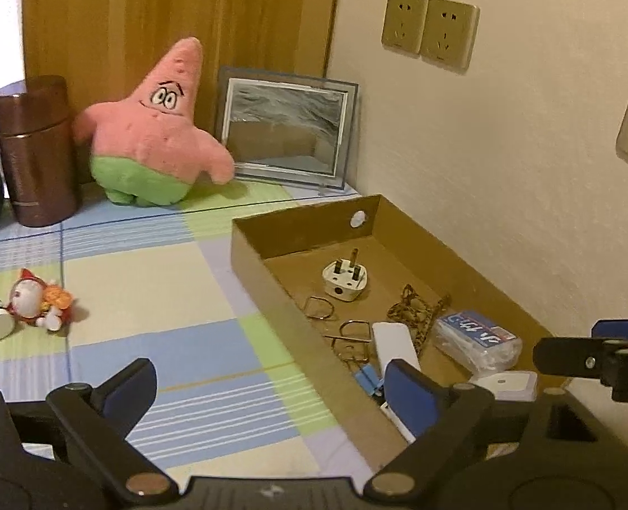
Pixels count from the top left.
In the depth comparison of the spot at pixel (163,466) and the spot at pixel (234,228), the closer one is the spot at pixel (163,466).
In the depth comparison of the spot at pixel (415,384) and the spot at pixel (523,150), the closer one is the spot at pixel (415,384).
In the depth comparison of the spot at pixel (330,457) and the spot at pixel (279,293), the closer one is the spot at pixel (330,457).
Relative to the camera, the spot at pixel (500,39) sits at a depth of 40 cm.
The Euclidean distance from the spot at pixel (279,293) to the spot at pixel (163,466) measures 18 cm.
